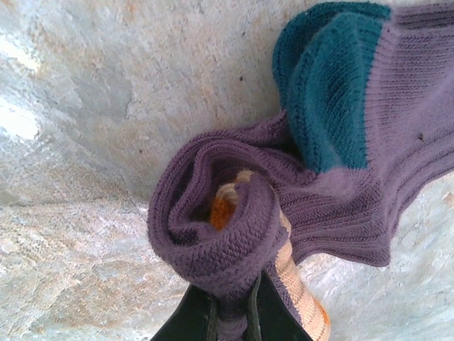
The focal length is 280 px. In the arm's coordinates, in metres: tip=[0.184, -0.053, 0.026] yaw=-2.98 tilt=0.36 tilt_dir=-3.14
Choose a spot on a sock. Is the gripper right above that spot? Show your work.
Sock: pixel (308, 312)
Where the gripper would land: (211, 227)
Gap right in the picture ≈ 0.029 m
Gap up in the picture ≈ -0.027 m
Picture right, in the arm's axes = (cos(yaw), sin(yaw)) = (cos(-2.98), sin(-2.98)) = (-0.987, -0.161)
Picture up, in the arm's axes = (-sin(yaw), cos(yaw)) = (0.161, -0.987)
Move = gap right × picture right + gap up × picture up = 0.029 × (-0.987, -0.161) + (-0.027) × (0.161, -0.987) = (-0.033, 0.022) m
New position = tip + move = (0.184, -0.053) + (-0.033, 0.022) = (0.151, -0.031) m
Distance to move = √((-0.033)² + 0.022²) = 0.040 m
Lined up (within 0.02 m)? 0.040 ≥ 0.02, so no
